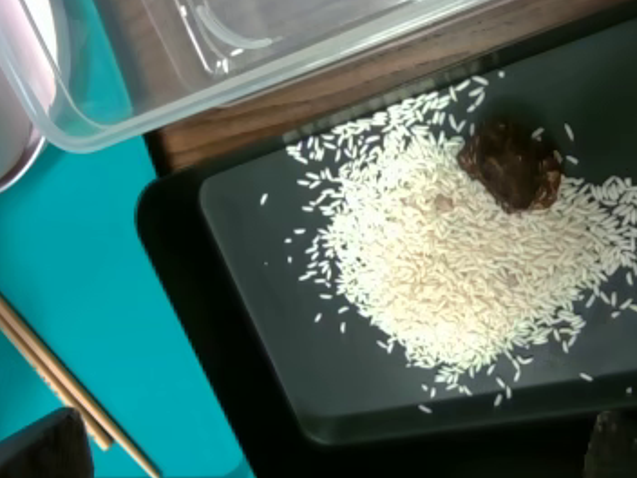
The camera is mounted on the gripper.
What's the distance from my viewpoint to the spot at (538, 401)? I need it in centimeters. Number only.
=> 28.4
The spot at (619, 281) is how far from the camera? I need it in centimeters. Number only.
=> 25.0
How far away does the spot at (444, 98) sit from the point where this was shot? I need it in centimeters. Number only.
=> 24.8
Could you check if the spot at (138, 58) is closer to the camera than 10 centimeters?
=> Nope.
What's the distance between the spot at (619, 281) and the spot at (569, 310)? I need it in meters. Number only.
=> 0.025
